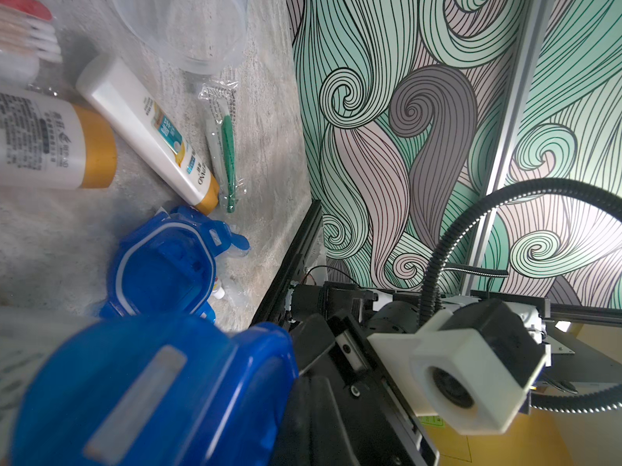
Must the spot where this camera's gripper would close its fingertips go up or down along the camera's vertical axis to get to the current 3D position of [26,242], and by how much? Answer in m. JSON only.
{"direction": "up", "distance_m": 0.048}

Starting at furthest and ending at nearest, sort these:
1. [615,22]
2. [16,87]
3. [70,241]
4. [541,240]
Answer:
[541,240] > [615,22] > [70,241] > [16,87]

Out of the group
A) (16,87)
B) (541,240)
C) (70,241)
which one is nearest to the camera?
(16,87)

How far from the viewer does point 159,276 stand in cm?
19.6

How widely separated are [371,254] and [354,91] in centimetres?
40.3

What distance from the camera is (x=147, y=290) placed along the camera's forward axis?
187 millimetres

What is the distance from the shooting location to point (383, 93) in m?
0.563

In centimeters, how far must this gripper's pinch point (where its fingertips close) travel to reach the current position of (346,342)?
8.7

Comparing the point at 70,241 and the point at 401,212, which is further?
the point at 401,212

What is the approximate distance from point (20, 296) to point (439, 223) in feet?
2.398

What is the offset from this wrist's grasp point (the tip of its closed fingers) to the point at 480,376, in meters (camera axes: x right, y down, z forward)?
(0.070, 0.002, 0.012)

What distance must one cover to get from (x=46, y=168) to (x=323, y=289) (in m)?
0.398

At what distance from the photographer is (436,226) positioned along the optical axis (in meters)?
0.684

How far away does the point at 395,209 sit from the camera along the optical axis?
686 mm

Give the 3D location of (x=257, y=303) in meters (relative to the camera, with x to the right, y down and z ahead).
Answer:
(-0.076, 0.094, 0.369)

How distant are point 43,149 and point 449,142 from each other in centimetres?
65.2

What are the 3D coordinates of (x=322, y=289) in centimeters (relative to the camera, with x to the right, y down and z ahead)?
(2.0, 9.5, 46.8)

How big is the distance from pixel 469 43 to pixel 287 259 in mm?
509

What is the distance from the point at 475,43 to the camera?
498 millimetres

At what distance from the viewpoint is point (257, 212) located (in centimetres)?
36.0

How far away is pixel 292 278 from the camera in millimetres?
474

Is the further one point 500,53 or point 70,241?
point 500,53

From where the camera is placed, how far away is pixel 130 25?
176 millimetres

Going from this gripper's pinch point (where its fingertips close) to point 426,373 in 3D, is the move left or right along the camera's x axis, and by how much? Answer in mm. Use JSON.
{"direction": "right", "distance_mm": 57}

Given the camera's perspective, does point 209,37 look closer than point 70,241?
No

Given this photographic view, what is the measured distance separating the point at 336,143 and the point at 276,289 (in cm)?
37.0

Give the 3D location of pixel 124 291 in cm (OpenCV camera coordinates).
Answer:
(-12.6, 3.7, 17.3)
